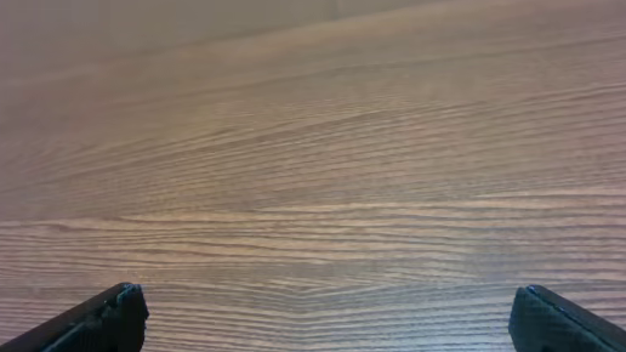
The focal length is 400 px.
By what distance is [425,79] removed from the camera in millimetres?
414

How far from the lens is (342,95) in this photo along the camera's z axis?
0.432 m

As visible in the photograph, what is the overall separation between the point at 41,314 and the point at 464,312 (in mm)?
312

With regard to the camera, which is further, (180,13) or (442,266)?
(180,13)

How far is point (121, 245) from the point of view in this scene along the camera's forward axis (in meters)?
0.348

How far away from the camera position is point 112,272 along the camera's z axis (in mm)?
328

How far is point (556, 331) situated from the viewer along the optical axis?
7.7 cm

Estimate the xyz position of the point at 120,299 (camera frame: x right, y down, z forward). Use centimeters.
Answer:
(-4.1, 2.6, 8.7)

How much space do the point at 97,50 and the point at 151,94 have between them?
0.232 metres

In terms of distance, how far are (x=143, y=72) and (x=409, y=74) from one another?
426 millimetres

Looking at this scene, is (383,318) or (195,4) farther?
(195,4)

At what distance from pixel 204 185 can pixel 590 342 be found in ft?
1.138

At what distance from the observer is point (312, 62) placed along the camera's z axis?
505mm

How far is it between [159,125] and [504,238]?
40.2 centimetres

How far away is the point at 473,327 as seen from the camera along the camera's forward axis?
0.224 meters

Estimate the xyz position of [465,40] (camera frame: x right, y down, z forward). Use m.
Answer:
(0.180, -0.160, 0.451)

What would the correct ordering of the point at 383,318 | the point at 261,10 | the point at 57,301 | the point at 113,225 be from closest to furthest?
the point at 383,318 < the point at 57,301 < the point at 113,225 < the point at 261,10

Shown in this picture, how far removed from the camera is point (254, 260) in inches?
11.80

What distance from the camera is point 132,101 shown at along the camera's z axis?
55.5cm

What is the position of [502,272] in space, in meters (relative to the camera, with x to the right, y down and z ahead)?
(0.118, 0.060, 0.242)

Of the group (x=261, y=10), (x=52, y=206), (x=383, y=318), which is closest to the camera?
(x=383, y=318)

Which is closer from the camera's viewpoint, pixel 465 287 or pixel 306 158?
pixel 465 287

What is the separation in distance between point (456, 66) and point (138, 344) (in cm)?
41.1
